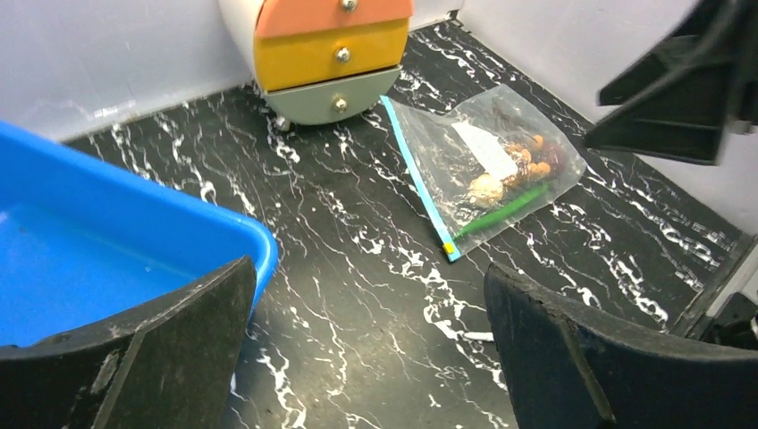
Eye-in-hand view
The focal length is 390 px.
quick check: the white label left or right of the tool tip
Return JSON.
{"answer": "right"}

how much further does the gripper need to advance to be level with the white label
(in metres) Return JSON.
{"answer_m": 0.325}

